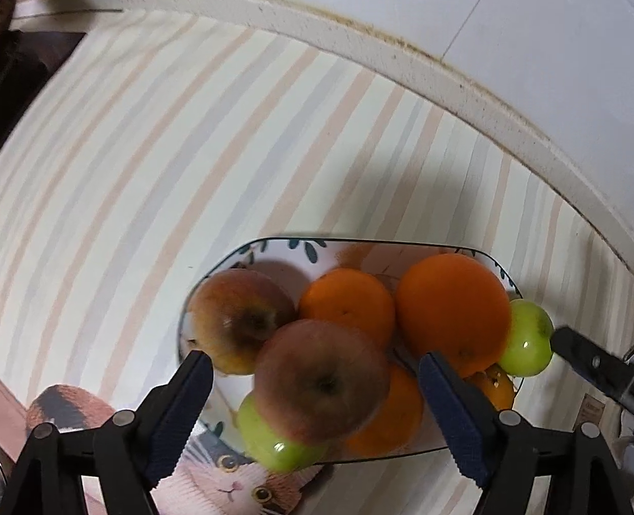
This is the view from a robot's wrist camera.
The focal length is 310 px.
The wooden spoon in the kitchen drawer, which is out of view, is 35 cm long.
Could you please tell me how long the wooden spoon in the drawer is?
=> 35 cm long.
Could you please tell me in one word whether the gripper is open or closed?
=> Open.
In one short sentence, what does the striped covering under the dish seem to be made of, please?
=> The striped covering seems to be made of fabric.
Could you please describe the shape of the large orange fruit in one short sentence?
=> The large orange fruit is round.
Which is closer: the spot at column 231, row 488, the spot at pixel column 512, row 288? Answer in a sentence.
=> That's the spot at column 231, row 488.
